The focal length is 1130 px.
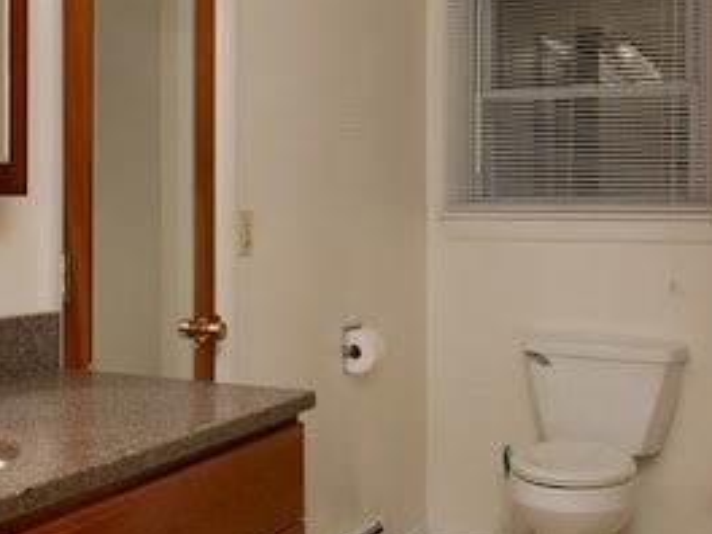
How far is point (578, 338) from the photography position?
3.74 m

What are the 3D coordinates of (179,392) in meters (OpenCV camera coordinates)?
(-0.28, 0.20, 1.75)

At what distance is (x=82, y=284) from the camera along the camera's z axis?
2144mm

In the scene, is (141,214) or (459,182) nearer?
(141,214)

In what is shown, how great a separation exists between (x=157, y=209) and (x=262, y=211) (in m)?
0.46

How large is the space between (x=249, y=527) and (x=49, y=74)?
0.91 m

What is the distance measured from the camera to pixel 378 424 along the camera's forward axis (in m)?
3.59

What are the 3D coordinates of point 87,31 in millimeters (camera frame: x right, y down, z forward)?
(-520, -459, 2137)

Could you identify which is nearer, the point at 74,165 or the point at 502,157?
the point at 74,165

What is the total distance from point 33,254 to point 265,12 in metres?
1.08

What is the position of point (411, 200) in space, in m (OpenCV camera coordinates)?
(0.18, -0.22, 3.82)

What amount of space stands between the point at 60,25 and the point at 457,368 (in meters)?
2.27

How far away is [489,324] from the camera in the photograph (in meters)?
3.91

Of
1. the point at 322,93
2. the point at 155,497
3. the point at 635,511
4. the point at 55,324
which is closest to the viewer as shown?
the point at 155,497

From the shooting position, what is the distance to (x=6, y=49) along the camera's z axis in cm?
185

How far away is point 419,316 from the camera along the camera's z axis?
3900 mm

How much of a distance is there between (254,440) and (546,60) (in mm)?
2485

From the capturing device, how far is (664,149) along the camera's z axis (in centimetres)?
370

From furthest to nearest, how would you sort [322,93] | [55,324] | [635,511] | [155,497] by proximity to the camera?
1. [635,511]
2. [322,93]
3. [55,324]
4. [155,497]

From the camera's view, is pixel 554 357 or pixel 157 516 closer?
pixel 157 516

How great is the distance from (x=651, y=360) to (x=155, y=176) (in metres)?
1.83

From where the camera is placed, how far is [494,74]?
3.89 meters

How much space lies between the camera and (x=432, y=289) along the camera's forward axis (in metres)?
3.98
